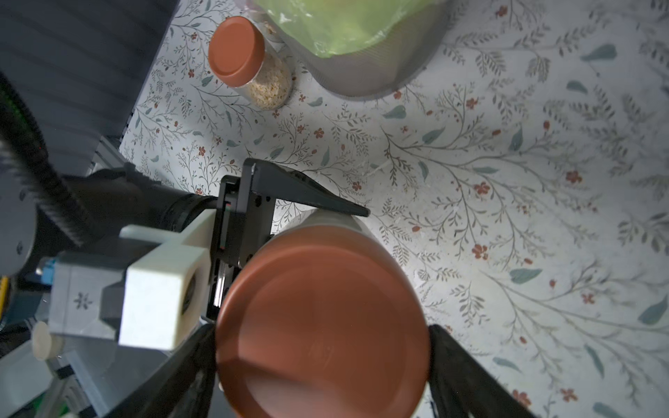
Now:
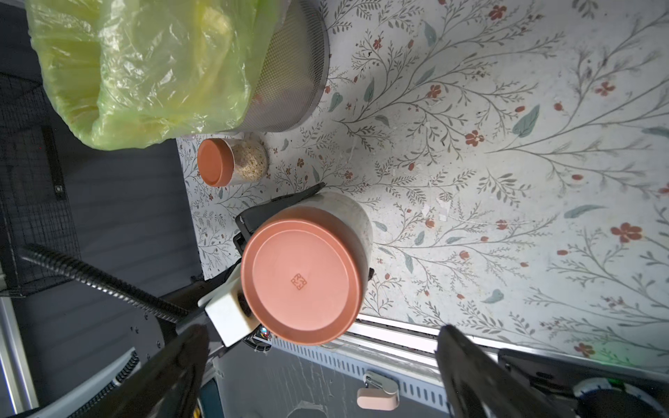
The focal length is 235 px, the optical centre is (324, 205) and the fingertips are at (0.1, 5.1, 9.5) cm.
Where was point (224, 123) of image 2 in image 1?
[313, 40]
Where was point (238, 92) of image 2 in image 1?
[360, 30]
